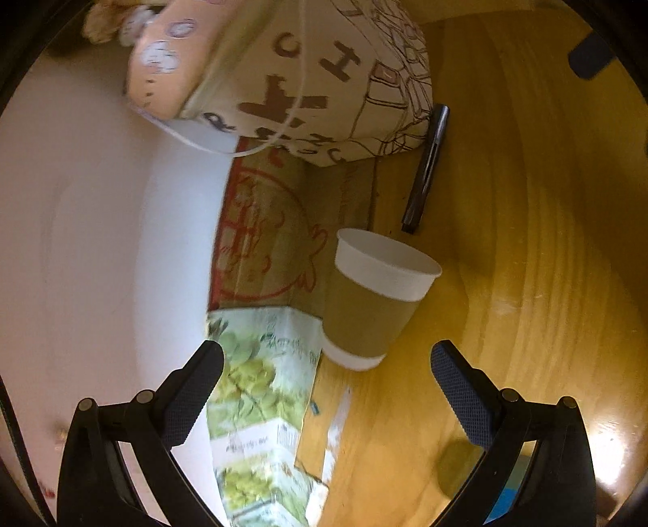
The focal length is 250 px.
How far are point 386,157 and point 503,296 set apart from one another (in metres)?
0.15

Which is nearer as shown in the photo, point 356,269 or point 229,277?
point 356,269

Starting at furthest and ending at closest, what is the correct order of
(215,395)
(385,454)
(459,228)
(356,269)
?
(215,395), (385,454), (459,228), (356,269)

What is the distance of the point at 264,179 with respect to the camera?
0.23 meters

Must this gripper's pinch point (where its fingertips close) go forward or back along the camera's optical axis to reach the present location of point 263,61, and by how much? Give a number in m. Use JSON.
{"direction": "back", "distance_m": 0.041}

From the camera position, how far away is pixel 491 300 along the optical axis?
0.448 ft

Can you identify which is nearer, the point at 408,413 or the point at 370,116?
the point at 370,116

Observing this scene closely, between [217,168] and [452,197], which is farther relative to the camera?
[217,168]

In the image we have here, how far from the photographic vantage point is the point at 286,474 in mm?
277

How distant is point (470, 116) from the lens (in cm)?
14.4

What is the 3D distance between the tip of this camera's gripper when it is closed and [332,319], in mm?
29

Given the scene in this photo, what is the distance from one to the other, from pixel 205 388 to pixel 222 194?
6.65 inches

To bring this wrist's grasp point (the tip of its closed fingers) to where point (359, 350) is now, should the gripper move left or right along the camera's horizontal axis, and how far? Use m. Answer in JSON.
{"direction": "right", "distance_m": 0.022}

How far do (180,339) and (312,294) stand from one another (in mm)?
138

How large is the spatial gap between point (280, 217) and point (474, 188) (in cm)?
18.2

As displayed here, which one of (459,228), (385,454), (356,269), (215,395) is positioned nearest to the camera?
(356,269)

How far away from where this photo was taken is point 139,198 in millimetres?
150

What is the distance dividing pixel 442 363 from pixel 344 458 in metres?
0.20

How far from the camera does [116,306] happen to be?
0.15 m

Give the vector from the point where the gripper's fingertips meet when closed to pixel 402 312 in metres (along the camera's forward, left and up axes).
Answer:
(0.007, -0.045, 0.011)

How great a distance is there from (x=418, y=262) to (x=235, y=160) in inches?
7.04

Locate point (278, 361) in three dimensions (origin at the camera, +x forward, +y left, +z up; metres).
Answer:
(0.273, 0.053, -0.105)

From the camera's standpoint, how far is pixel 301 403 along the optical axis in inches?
10.29

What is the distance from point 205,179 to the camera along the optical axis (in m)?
0.19

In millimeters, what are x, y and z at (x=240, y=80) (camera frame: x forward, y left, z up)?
(102, 46, 104)

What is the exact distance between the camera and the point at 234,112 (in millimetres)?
131

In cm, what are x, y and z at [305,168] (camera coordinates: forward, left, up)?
(25.7, 2.1, 11.3)
